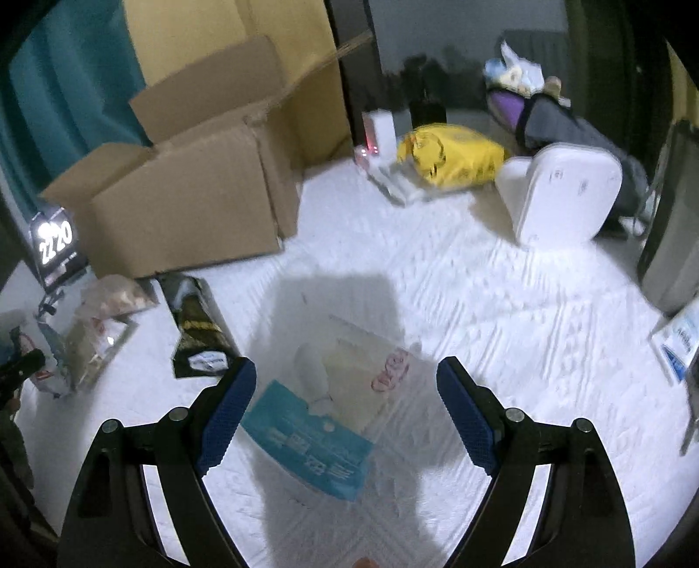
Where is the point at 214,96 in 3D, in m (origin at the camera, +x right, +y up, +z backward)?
(-0.207, 0.298, -0.309)

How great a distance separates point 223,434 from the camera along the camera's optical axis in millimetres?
73

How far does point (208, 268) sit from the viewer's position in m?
0.258

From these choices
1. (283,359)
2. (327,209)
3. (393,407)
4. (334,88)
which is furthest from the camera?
(334,88)

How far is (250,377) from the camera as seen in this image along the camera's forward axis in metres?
0.102

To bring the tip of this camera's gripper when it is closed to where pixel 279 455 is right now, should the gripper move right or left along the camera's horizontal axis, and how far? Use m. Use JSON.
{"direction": "left", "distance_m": 0.031}

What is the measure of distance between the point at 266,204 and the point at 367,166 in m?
0.180

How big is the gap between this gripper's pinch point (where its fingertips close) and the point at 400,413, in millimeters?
44

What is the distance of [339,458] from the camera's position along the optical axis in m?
0.099

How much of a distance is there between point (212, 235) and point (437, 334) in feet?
0.661

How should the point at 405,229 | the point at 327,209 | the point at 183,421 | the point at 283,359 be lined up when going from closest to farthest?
the point at 183,421 < the point at 283,359 < the point at 405,229 < the point at 327,209

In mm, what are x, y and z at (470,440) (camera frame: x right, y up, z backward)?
(42, -52, -72)

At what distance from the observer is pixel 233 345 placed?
0.606 feet

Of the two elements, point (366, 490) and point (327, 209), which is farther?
point (327, 209)

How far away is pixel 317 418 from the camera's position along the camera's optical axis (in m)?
0.111

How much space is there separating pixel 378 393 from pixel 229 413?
0.088m

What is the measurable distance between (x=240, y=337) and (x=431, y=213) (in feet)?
0.685

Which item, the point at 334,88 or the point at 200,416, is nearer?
the point at 200,416

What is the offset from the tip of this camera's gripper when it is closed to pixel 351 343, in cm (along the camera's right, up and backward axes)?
(0.2, -0.1, -4.1)

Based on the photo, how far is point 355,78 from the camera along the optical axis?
0.334 meters

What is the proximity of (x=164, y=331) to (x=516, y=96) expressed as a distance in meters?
0.425

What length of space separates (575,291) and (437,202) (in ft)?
0.542

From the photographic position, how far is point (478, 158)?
0.697ft

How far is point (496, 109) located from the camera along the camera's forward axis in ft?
0.685

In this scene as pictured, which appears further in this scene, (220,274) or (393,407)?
(220,274)

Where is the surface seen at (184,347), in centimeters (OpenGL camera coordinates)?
(-10.9, -4.2, -15.5)

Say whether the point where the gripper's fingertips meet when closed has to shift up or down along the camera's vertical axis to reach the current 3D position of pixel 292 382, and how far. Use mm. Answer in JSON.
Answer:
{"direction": "down", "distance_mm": 24}
